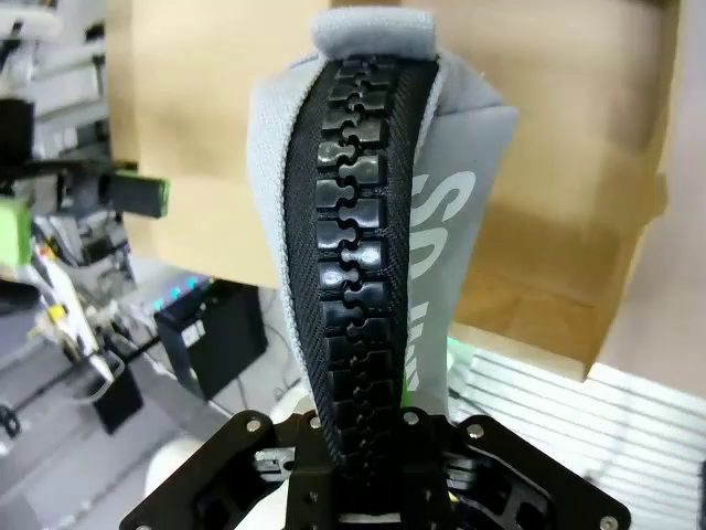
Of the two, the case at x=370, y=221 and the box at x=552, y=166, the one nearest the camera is the case.
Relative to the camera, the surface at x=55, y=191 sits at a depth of 7 in.
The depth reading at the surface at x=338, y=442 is 3 in.
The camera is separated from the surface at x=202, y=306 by 73 in.
